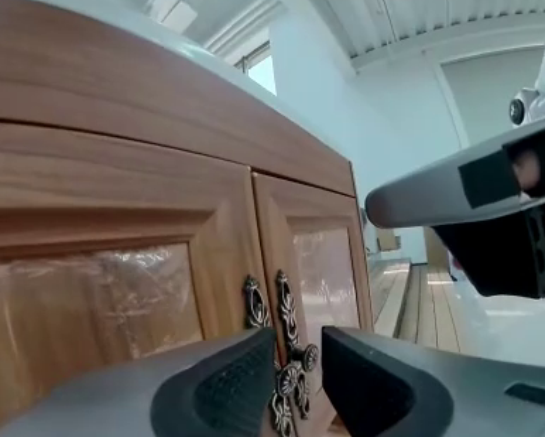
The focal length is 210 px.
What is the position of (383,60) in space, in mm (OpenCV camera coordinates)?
(1474, -2230, 2350)

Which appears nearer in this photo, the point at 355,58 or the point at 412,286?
the point at 412,286

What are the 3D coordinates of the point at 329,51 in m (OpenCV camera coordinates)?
(0.653, -2.078, 2.214)

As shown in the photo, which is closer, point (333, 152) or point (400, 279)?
point (333, 152)

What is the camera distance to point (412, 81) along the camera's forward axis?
7.369 feet

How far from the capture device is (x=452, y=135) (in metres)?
2.030

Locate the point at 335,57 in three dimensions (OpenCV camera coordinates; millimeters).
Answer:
(753, -2084, 2311)

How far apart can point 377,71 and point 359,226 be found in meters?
3.268

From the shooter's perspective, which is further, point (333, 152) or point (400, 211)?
point (333, 152)

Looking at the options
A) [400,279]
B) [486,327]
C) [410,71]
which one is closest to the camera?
[486,327]

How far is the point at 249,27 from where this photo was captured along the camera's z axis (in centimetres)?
399.7

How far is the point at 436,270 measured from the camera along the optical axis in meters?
1.828

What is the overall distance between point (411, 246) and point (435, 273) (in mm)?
661

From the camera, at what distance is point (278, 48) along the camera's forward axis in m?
3.507

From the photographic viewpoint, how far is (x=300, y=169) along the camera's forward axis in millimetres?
255

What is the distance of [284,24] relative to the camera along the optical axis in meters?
3.414

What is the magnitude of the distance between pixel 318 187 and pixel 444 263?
2567mm

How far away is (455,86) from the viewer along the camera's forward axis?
1987 mm

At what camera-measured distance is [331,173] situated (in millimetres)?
327

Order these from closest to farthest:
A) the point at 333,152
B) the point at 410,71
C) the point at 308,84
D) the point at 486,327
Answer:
the point at 333,152 < the point at 486,327 < the point at 410,71 < the point at 308,84

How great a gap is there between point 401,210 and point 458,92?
3.418 meters

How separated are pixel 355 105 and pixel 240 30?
3.589 metres

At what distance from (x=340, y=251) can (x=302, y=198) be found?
120 mm
